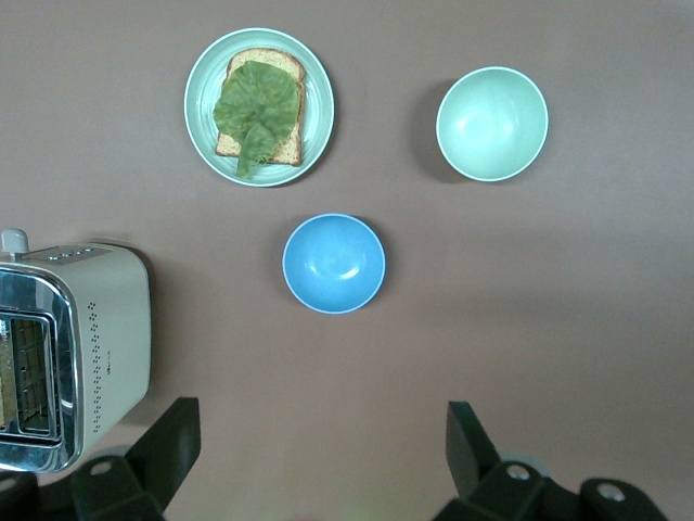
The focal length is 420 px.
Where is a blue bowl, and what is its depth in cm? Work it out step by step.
Pixel: (333, 259)
Edges: (283, 263), (385, 263)
Size in pixels = 385 - 283 = 102 px
Actual size ≈ 13.8 cm
Distance from the camera = focal length × actual size / size in pixels = 420 × 13.8 / 102 = 56.8 cm
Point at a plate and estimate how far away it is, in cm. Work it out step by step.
Pixel: (208, 75)
Edges: (259, 28), (259, 186)
Size in pixels = 186 - 28 = 158 px
Actual size ≈ 19.8 cm
Distance from the camera = focal length × actual size / size in pixels = 420 × 19.8 / 158 = 52.6 cm
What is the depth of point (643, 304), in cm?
59.5
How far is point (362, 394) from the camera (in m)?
0.644
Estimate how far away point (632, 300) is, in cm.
59.5
